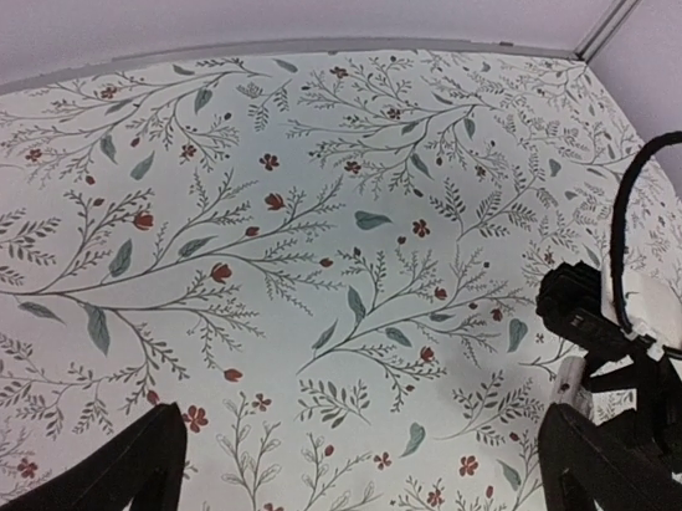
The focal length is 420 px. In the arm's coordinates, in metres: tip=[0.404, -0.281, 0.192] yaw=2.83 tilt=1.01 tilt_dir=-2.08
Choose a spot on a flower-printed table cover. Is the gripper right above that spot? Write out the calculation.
Flower-printed table cover: at (300, 249)
Going straight down, the gripper lands at: (275, 442)
Gap right in the picture ≈ 0.008 m
Gap up in the picture ≈ 0.143 m
Picture right, in the arm's axes = (cos(yaw), sin(yaw)) = (cos(2.83), sin(2.83)) = (-0.952, 0.307)
Picture up, in the arm's axes = (-sin(yaw), cos(yaw)) = (-0.307, -0.952)
Move = gap right · picture right + gap up · picture up = 0.008 · (-0.952, 0.307) + 0.143 · (-0.307, -0.952) = (-0.052, -0.134) m
Goal = tip + move = (0.404, -0.281) + (-0.052, -0.134) = (0.352, -0.415) m
Length of the move = √((-0.052)² + (-0.134)²) = 0.144 m
Lined up (within 0.02 m)? 0.144 ≥ 0.02, so no
